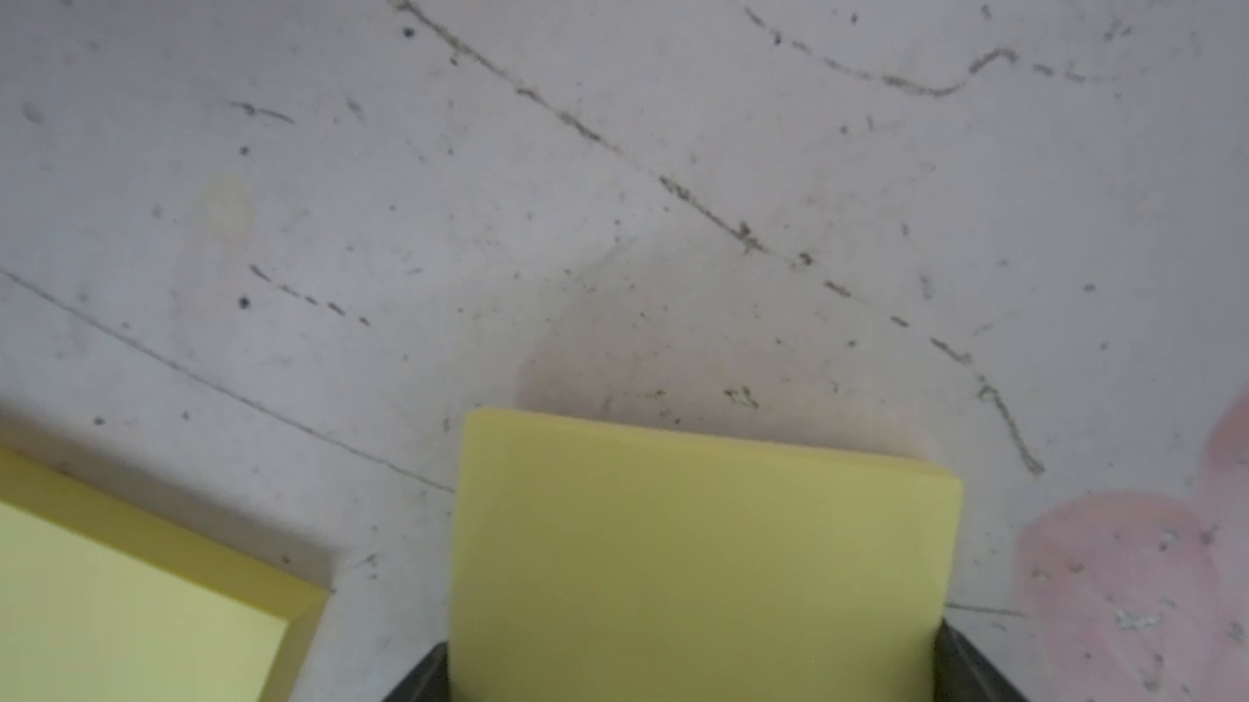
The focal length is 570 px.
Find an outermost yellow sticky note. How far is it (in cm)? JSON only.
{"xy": [700, 589], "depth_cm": 8.2}
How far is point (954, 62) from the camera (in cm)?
9.7
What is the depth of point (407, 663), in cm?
9.9
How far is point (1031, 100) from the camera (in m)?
0.097
